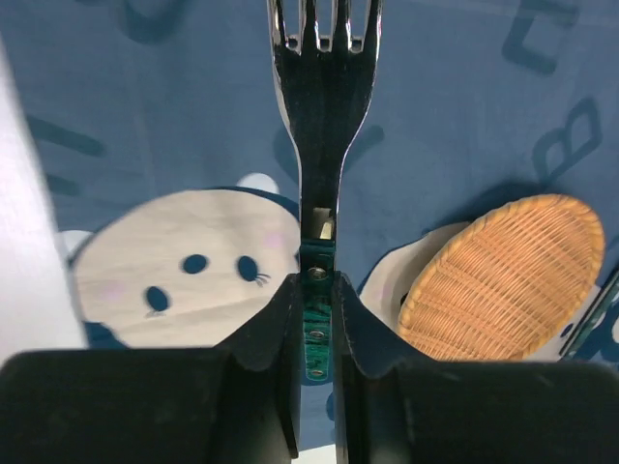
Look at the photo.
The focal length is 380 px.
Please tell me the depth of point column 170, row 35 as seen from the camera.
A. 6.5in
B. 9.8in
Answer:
A. 6.5in
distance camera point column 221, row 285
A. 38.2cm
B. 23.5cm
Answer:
B. 23.5cm
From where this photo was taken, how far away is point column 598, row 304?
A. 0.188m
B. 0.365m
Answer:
B. 0.365m
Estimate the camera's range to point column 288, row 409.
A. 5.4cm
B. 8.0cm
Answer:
B. 8.0cm
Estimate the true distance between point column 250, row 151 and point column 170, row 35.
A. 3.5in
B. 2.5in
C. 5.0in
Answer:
B. 2.5in
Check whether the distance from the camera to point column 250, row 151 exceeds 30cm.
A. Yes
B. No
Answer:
B. No
